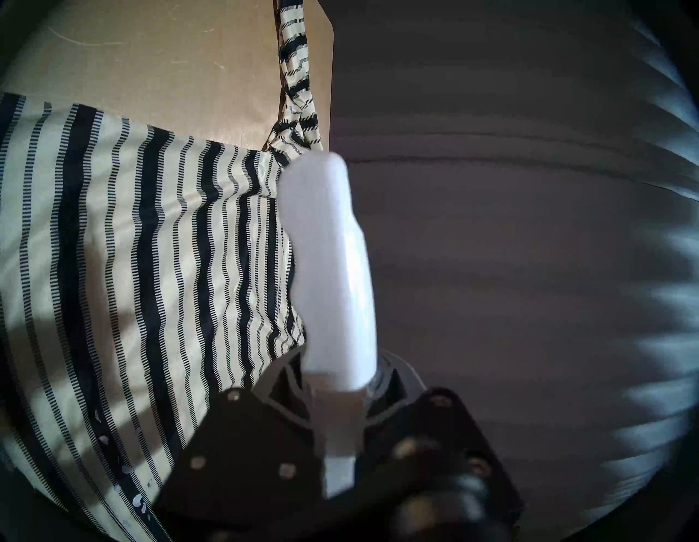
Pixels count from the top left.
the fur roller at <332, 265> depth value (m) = 0.080
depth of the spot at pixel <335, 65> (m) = 0.987
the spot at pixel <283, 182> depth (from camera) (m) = 0.080
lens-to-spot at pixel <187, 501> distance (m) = 0.043
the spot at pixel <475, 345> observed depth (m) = 1.031
